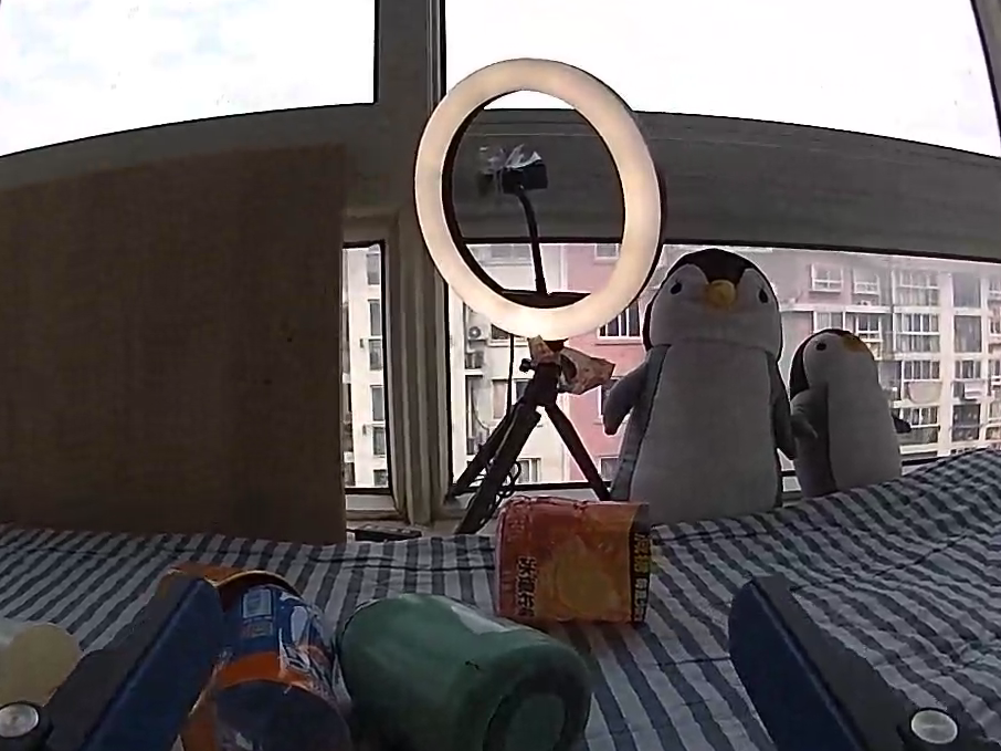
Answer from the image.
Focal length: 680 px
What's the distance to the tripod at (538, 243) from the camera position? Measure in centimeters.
Close to 61.3cm.

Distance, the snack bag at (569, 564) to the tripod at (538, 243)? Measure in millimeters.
About 319mm, straight-line.

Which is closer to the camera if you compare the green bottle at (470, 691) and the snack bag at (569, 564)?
The green bottle, I think.

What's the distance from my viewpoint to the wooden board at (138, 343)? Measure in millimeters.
Around 652mm.

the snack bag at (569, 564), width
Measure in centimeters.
Maybe 9.6cm.

